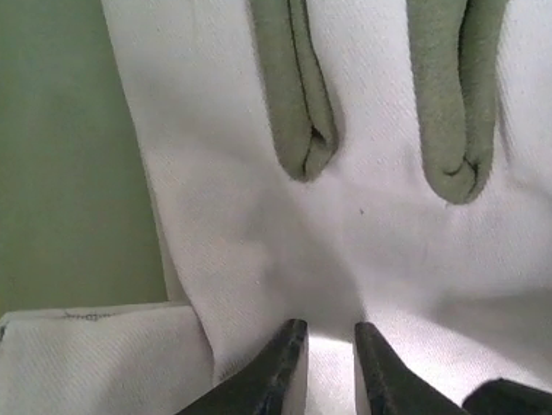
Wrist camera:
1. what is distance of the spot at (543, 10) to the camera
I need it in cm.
10.1
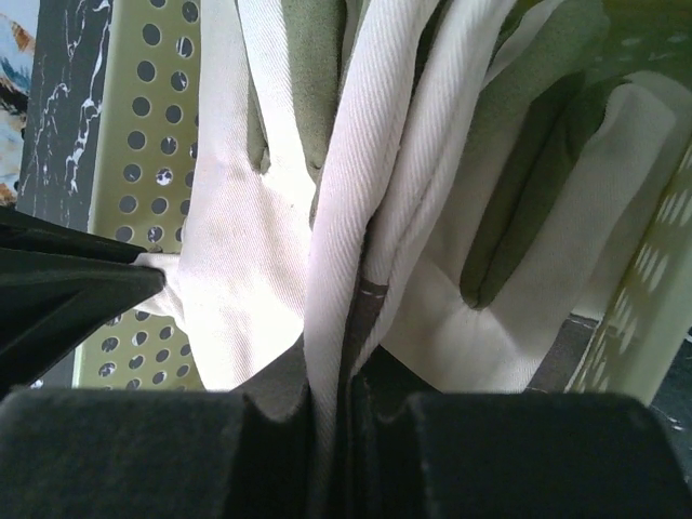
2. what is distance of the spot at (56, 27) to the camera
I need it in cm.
36.7
